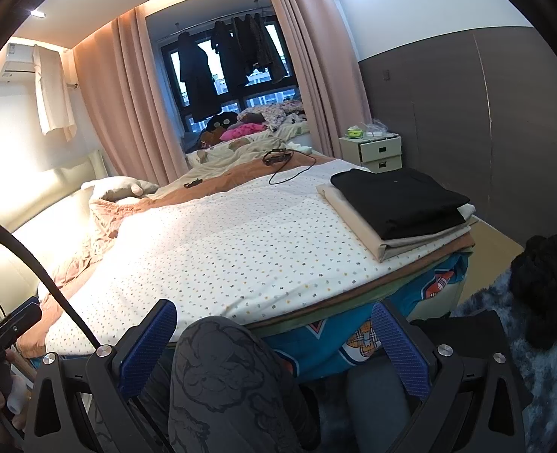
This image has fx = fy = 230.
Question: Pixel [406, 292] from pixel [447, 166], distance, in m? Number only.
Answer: 1.37

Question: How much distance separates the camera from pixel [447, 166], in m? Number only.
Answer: 1.29

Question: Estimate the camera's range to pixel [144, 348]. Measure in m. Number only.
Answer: 0.08

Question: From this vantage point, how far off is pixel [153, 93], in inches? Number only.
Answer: 58

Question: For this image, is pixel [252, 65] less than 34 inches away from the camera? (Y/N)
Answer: N.

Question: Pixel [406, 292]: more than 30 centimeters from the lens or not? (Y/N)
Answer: Y.

